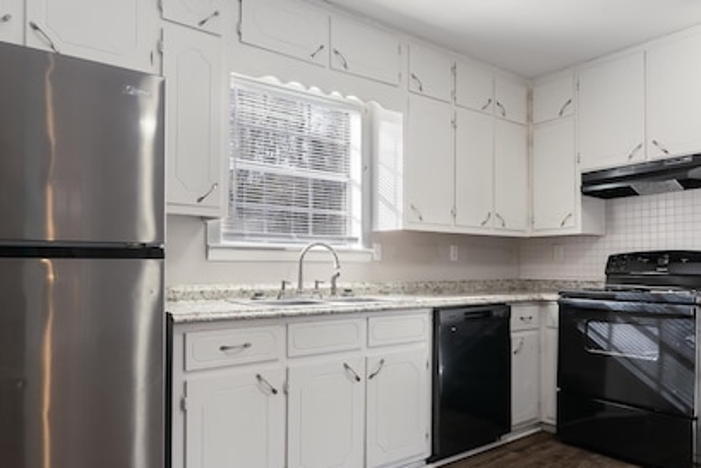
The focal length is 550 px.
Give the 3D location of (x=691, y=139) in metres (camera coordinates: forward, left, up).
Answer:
(3.08, -1.94, 0.53)

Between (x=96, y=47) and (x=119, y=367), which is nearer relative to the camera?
(x=119, y=367)

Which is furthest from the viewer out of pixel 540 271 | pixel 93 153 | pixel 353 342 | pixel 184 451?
pixel 540 271

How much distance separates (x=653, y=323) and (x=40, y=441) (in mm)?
2752

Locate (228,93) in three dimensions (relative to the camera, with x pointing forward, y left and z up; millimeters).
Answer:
(2618, 552, 638)

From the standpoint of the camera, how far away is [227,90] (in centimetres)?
261

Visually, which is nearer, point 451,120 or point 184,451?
point 184,451

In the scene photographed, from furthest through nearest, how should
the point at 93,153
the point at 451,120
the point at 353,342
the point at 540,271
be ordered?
the point at 540,271
the point at 451,120
the point at 353,342
the point at 93,153

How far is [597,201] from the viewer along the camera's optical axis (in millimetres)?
3747

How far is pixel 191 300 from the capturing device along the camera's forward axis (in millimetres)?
2680

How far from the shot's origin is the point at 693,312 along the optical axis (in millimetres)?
2657

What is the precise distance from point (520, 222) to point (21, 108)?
316 centimetres

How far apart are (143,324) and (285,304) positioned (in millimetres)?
947

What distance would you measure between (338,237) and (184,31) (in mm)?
1398

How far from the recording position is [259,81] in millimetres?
2851

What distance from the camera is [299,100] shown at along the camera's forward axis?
322 centimetres

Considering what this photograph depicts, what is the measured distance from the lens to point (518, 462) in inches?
116

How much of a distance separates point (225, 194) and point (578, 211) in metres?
2.35

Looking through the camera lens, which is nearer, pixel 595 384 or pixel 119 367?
pixel 119 367

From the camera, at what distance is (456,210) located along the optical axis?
11.6 feet

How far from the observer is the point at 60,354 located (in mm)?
1590

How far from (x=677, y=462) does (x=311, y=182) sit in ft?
8.05

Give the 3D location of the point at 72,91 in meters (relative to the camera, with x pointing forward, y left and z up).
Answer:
(1.66, 0.79, 0.40)
